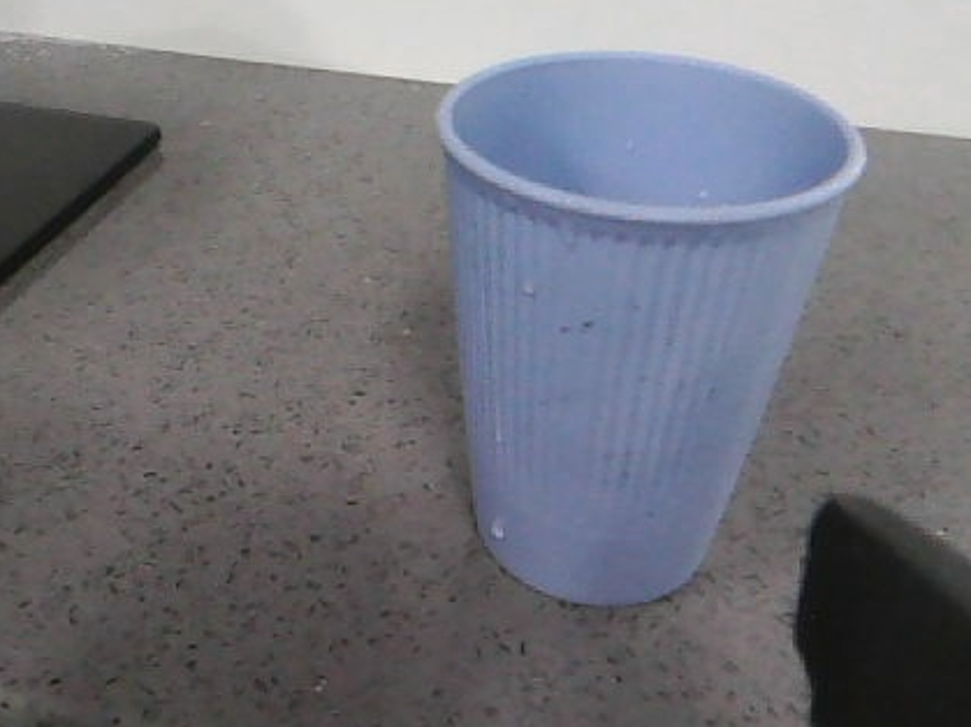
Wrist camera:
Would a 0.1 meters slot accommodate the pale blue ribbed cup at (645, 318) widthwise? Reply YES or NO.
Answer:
YES
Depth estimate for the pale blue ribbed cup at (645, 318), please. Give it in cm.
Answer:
I'd estimate 20 centimeters.
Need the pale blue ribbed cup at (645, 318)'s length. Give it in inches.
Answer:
close to 5 inches
